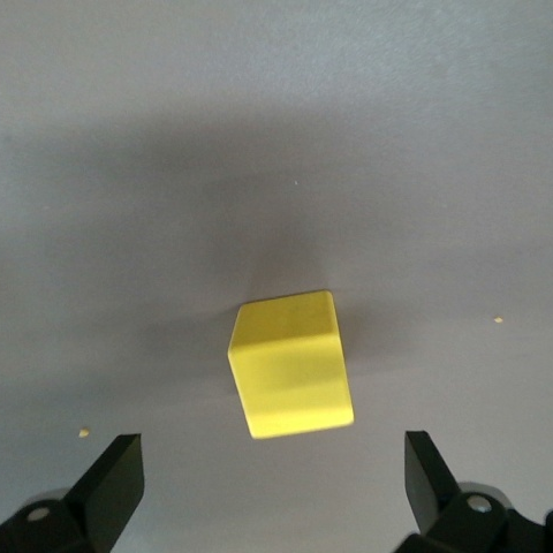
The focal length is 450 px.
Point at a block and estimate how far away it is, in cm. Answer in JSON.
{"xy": [292, 365], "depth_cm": 19.5}
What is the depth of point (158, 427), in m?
0.26
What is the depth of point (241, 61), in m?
0.19
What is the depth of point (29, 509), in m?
0.10
